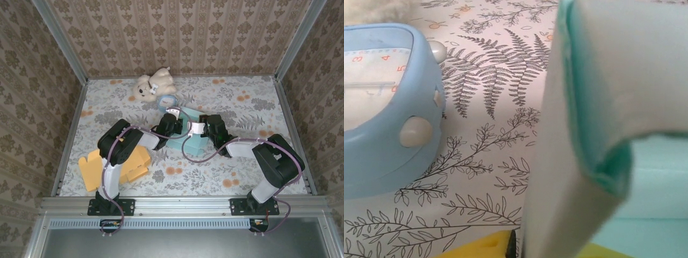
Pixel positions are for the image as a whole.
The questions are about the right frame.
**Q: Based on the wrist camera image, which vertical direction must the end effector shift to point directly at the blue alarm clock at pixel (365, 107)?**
It has to go up to point at the blue alarm clock at pixel (365, 107).

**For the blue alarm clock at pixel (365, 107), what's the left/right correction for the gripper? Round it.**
3 inches to the left or so.

